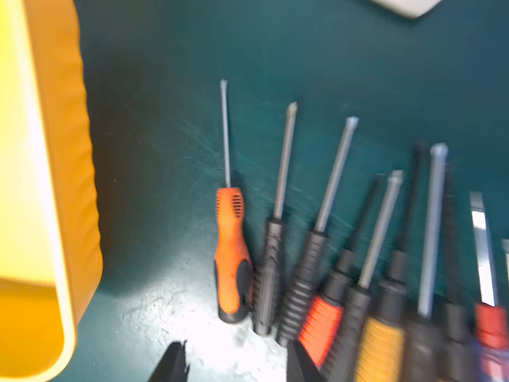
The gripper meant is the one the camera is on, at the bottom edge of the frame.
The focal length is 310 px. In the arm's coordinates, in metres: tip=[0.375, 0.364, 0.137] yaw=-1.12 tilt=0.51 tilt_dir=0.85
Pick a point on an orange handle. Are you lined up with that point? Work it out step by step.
Orange handle: at (233, 268)
Spot straight below the gripper: (263, 279)
Gap right in the picture ~ -0.019 m
Gap up in the picture ~ 0.007 m
Picture right, in the arm's axes = (cos(yaw), sin(yaw)) = (cos(-1.12), sin(-1.12)) = (0.436, -0.900)
Picture up, in the arm's axes = (-sin(yaw), cos(yaw)) = (0.900, 0.436)
Move = gap right * picture right + gap up * picture up = -0.019 * (0.436, -0.900) + 0.007 * (0.900, 0.436) = (-0.002, 0.020) m
New position = tip + move = (0.375, 0.364) + (-0.002, 0.020) = (0.373, 0.384) m
Length of the move = sqrt((-0.002)**2 + 0.020**2) = 0.02010 m
Lined up (within 0.02 m)? 0.02010 >= 0.02, so no
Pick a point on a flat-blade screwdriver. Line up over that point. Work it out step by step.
Flat-blade screwdriver: at (303, 282)
Spot straight below the gripper: (263, 279)
Gap right in the picture ~ 0.026 m
Gap up in the picture ~ 0.001 m
Picture right, in the arm's axes = (cos(yaw), sin(yaw)) = (cos(-1.12), sin(-1.12)) = (0.436, -0.900)
Picture up, in the arm's axes = (-sin(yaw), cos(yaw)) = (0.900, 0.436)
Move = gap right * picture right + gap up * picture up = 0.026 * (0.436, -0.900) + 0.001 * (0.900, 0.436) = (0.012, -0.023) m
New position = tip + move = (0.375, 0.364) + (0.012, -0.023) = (0.387, 0.341) m
Length of the move = sqrt(0.012**2 + (-0.023)**2) = 0.026 m
Lined up already (within 0.02 m)? 0.026 >= 0.02, so no
